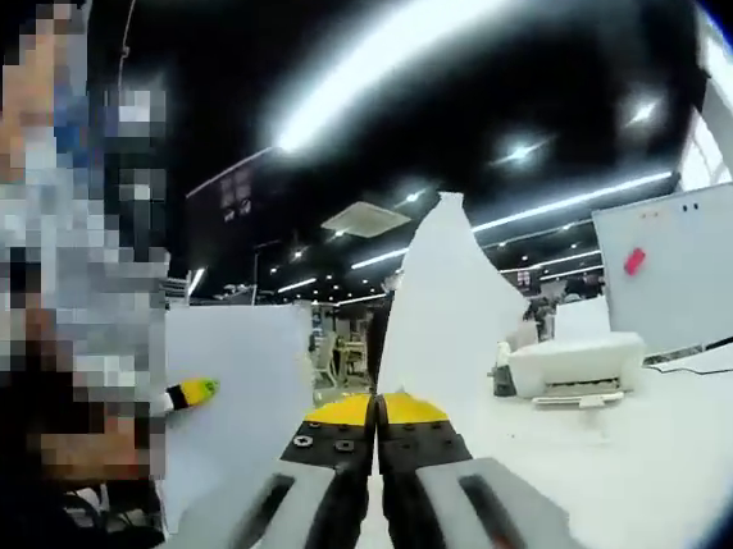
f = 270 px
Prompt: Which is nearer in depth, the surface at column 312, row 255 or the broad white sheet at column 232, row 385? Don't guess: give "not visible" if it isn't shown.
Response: the broad white sheet at column 232, row 385

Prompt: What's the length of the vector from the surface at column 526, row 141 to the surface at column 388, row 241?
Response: 2.94m

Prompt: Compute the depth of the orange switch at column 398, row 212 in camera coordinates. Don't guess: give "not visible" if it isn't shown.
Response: not visible

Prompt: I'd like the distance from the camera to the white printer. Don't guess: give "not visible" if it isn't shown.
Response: 0.53m

